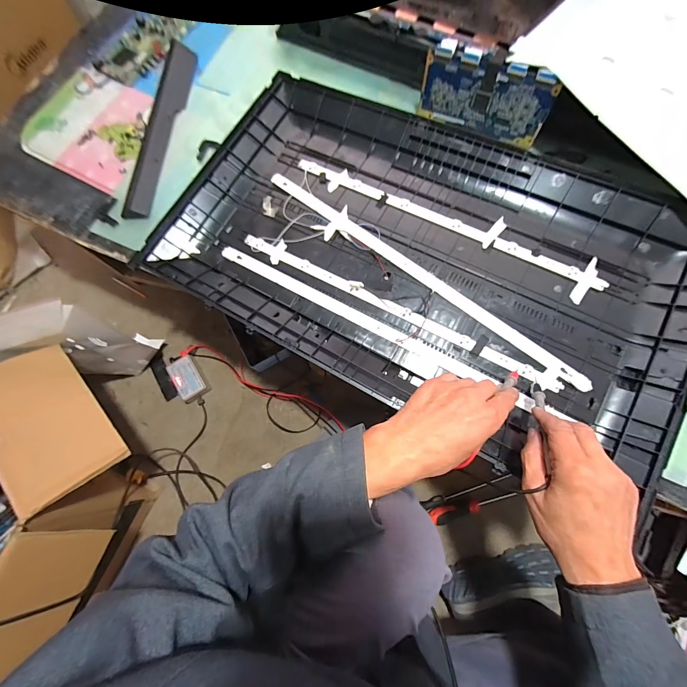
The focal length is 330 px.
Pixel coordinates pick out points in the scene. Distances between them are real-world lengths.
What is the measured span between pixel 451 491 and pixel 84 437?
66.9cm

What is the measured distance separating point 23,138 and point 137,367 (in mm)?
475

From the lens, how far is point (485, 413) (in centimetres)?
30.0

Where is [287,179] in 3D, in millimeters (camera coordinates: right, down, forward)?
(-94, -274, 543)

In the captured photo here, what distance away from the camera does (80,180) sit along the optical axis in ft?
1.900

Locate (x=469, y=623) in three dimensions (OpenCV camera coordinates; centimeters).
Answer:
(21.4, 47.5, 55.3)

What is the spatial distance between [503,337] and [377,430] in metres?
0.234

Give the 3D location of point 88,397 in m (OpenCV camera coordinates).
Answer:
(-0.426, 0.091, 0.544)

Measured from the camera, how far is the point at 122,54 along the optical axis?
2.081 feet

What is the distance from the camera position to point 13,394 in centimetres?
48.0

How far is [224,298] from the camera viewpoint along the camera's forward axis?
0.469m

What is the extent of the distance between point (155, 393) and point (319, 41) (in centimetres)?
80.0

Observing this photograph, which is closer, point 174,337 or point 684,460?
point 684,460

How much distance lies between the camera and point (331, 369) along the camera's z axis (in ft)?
1.377

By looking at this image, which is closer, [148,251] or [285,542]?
[285,542]

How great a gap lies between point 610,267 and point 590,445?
0.909ft

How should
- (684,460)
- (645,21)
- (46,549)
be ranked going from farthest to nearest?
(645,21) → (46,549) → (684,460)

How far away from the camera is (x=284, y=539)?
11.03 inches

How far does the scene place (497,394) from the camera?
33.5 centimetres

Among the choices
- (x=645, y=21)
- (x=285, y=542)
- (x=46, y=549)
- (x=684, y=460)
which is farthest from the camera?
(x=645, y=21)

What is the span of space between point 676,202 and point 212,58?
815 mm

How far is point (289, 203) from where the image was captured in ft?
1.735

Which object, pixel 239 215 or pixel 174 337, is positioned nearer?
pixel 239 215
